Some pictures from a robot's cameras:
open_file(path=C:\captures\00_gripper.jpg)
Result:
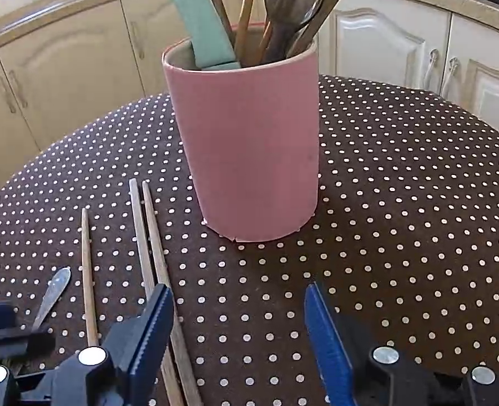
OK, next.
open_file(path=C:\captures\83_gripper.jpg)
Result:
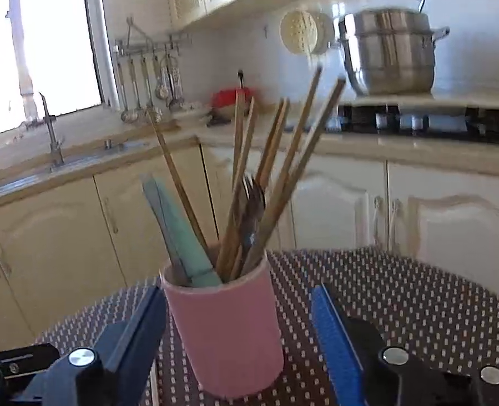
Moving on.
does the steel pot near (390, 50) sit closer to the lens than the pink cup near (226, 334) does no
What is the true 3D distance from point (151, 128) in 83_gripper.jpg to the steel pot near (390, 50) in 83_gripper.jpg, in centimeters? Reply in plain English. It comes to 130.7cm.
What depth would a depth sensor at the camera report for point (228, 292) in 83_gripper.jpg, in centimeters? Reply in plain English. About 21.7cm from the camera.
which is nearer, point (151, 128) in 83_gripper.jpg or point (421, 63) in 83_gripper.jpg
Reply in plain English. Pretty sure it's point (421, 63) in 83_gripper.jpg.
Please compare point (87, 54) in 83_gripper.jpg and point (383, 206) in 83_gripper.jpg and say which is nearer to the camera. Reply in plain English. Point (383, 206) in 83_gripper.jpg sits closer.
